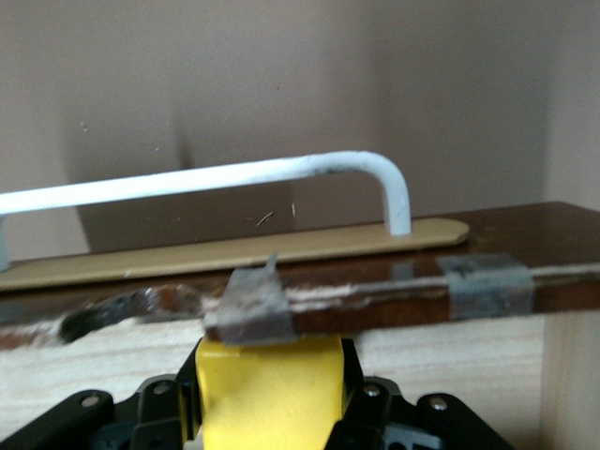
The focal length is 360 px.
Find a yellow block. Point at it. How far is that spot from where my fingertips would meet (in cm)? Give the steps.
Where the fingertips would meet: pixel (278, 358), depth ≈ 16.4 cm
Yellow block: pixel (274, 396), depth ≈ 12.2 cm
Forward = object depth - fingertip depth = 12.2 - 16.4 = -4.2 cm
Right of the fingertips ≈ 0.1 cm
Down from the fingertips ≈ -0.2 cm
Total distance = √(forward² + right² + down²) = √((-4.2)² + 0.1² + (-0.2)²) = 4.2 cm
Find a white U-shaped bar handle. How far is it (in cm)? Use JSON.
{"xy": [282, 169], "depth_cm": 11.9}
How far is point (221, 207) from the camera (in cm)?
28.6
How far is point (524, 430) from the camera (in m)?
0.19
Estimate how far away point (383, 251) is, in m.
0.12
